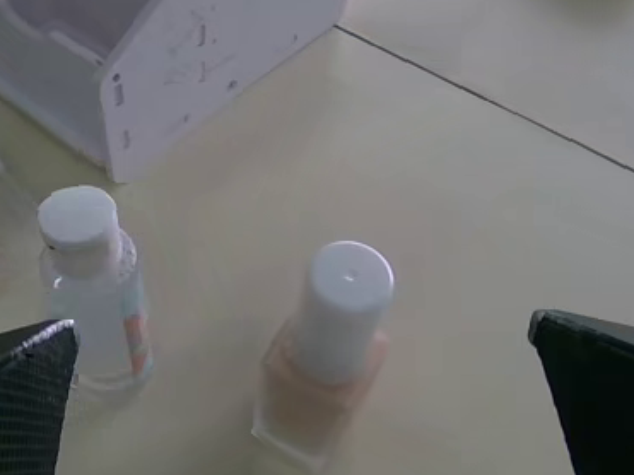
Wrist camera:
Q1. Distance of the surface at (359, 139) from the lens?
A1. 0.372 m

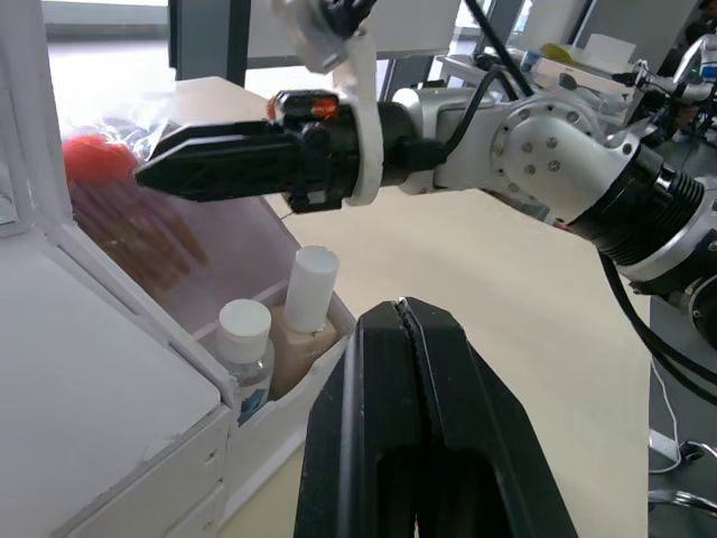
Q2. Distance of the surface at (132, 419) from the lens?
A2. 0.139 m

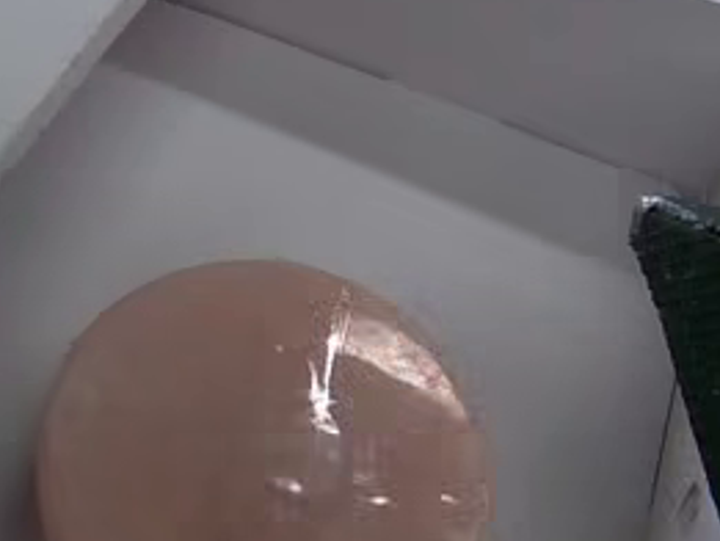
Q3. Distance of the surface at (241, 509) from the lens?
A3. 0.126 m

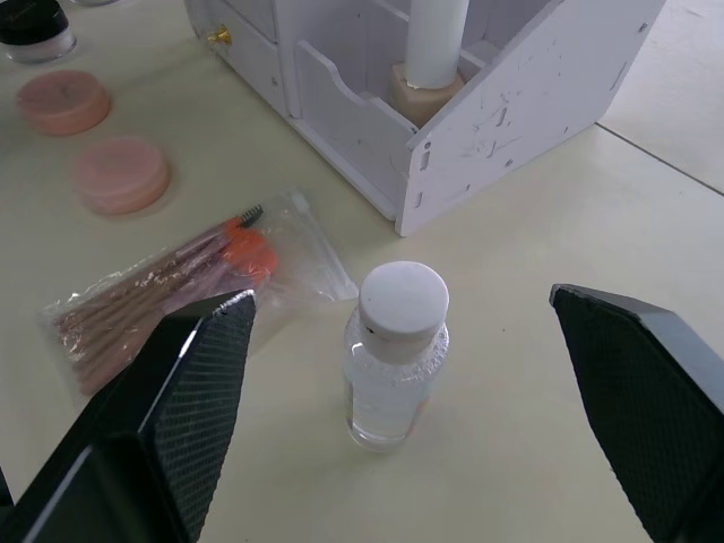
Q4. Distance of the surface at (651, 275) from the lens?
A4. 0.244 m

